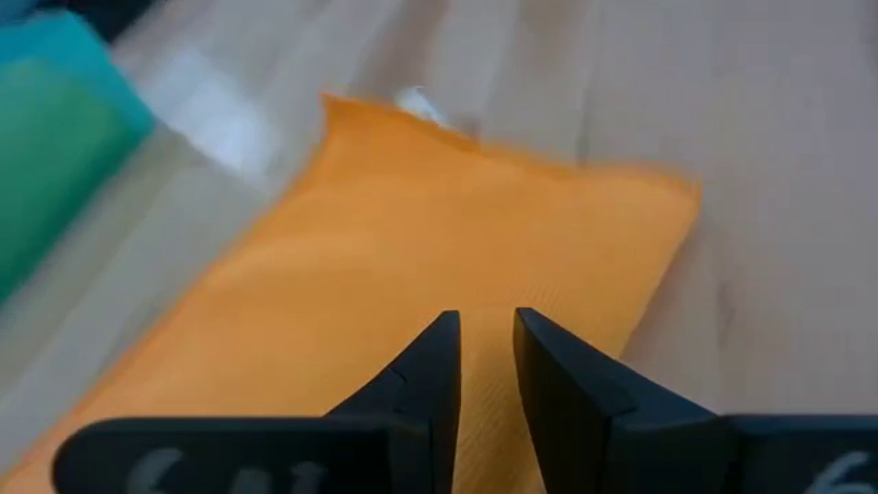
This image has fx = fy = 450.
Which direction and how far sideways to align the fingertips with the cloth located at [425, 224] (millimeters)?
17 left
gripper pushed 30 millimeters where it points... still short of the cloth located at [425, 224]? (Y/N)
Y
